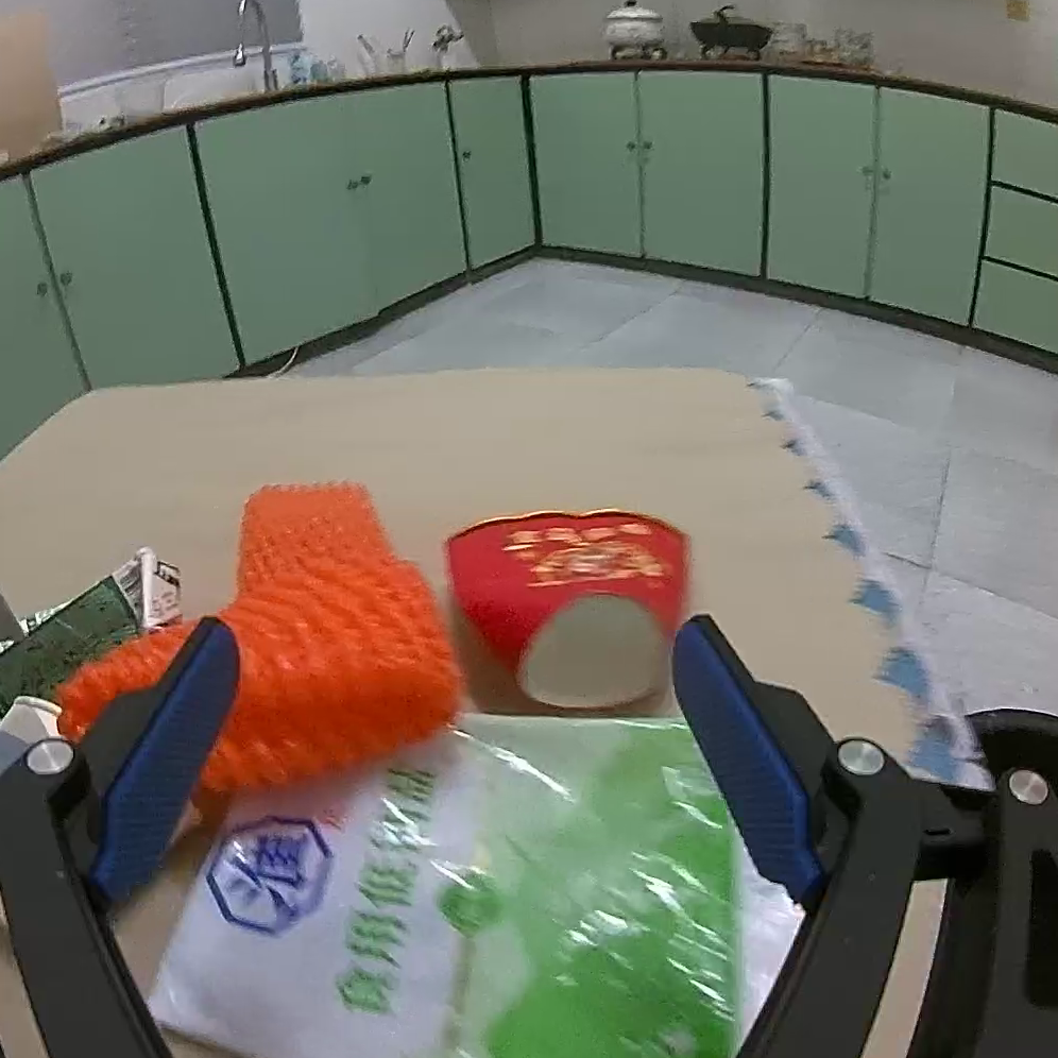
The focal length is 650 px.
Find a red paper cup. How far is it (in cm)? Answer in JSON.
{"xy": [562, 603], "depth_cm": 18.6}
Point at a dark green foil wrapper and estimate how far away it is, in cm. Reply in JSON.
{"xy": [52, 657], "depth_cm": 19.9}
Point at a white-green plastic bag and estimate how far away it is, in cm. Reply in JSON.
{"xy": [488, 911], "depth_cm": 13.6}
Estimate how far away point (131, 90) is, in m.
1.269
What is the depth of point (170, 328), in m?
1.508
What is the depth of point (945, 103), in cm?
124.3
